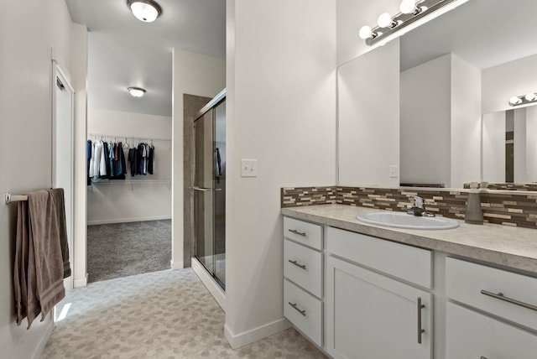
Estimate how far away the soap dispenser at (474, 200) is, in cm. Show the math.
Edges: (474, 182), (474, 224)
Real size ≈ 20.1 cm
Apparent size = 224 - 182 = 42 px
Focal length ≈ 250 px
Distance = focal length * real size / apparent size = 250 * 20.1 / 42 = 119.6 cm
